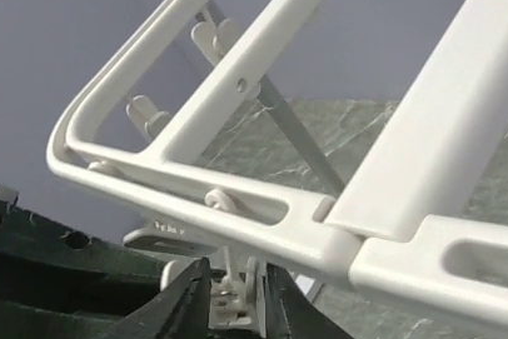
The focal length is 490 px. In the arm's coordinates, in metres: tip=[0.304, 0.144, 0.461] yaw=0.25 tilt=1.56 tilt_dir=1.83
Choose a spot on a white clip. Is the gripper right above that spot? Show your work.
White clip: pixel (239, 292)
Going straight down, the gripper lands at: (235, 271)
Offset right in the image: about -0.008 m
Offset up in the image: about 0.001 m
Image right, in the arm's axes = (cos(yaw), sin(yaw)) = (cos(0.25), sin(0.25)) = (0.969, 0.247)
Image up, in the arm's axes = (-sin(yaw), cos(yaw)) = (-0.247, 0.969)
Move = offset right * image right + offset up * image up = -0.008 * (0.969, 0.247) + 0.001 * (-0.247, 0.969) = (-0.008, -0.001) m
Target = tip + move = (0.304, 0.144) + (-0.008, -0.001) = (0.296, 0.143) m
Length of the move = sqrt((-0.008)^2 + (-0.001)^2) = 0.008 m
Lined up (within 0.02 m)? 0.008 < 0.02, so yes
